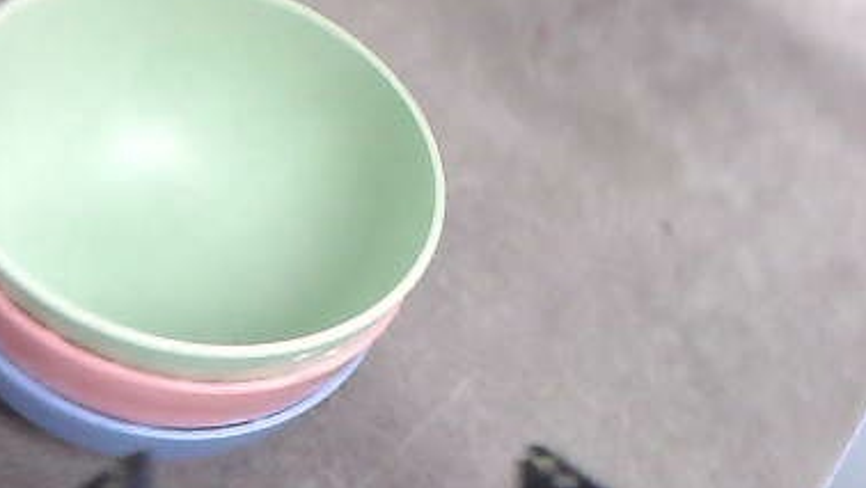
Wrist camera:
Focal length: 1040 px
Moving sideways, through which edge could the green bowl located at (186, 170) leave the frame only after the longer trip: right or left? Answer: right
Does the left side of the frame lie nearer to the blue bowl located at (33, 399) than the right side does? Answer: yes
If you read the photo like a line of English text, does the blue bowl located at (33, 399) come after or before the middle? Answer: before
